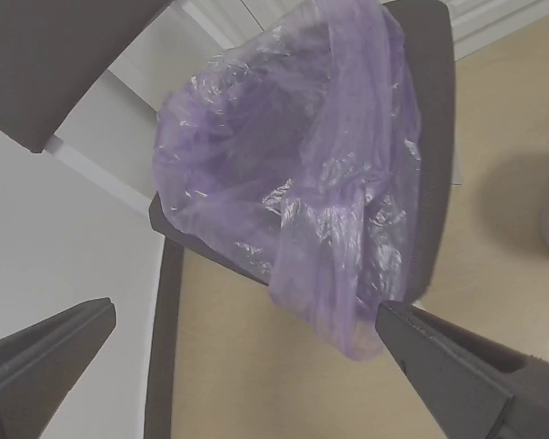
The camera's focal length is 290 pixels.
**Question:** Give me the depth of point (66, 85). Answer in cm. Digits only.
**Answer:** 28.6

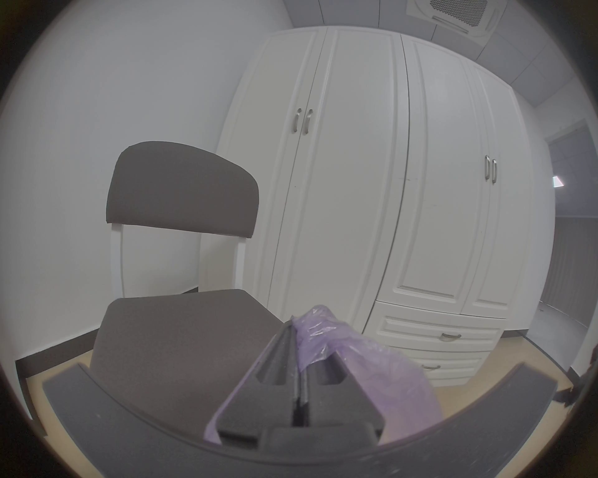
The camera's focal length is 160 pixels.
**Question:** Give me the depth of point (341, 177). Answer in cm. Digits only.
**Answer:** 52.6

